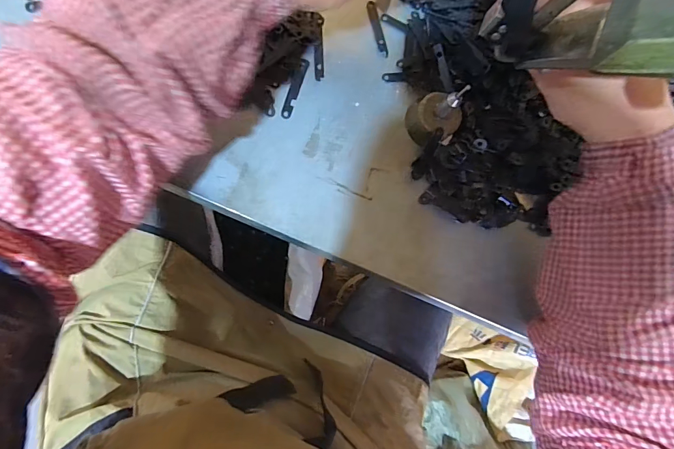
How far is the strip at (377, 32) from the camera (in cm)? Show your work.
Endpoints: (370, 0), (383, 55)
Real size ≈ 5.2 cm
Size in the image = √((383 − 370)² + (55 − 0)²) = 57 px
Focal length ≈ 380 px
Depth = focal length × real size ÷ size in the image = 380 × 5.2 ÷ 57 = 34.7 cm
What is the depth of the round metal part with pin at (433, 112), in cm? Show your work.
Endpoints: (404, 117), (462, 116)
Real size ≈ 5.0 cm
Size in the image = √((462 − 404)² + (117 − 116)²) = 58 px
Depth = focal length × real size ÷ size in the image = 380 × 5.0 ÷ 58 = 32.8 cm
